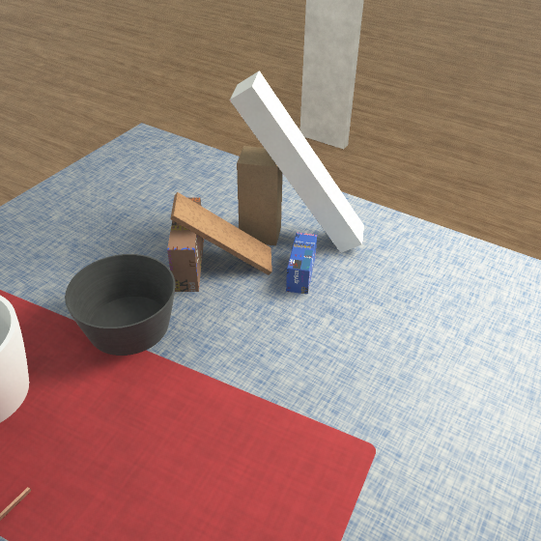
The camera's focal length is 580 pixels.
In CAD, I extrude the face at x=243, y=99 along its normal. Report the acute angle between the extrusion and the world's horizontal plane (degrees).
0
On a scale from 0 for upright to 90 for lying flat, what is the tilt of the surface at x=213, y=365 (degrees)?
90
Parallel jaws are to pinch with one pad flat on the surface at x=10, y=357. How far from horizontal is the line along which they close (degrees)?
5
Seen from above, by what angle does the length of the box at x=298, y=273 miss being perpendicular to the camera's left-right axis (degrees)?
10
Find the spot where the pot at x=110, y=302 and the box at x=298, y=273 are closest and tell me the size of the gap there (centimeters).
13.4
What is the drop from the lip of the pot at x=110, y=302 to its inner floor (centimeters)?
5.5
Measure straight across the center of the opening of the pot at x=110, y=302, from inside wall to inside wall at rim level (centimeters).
11.4
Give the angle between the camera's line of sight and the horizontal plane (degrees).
42
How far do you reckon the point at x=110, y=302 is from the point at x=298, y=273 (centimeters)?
22.6
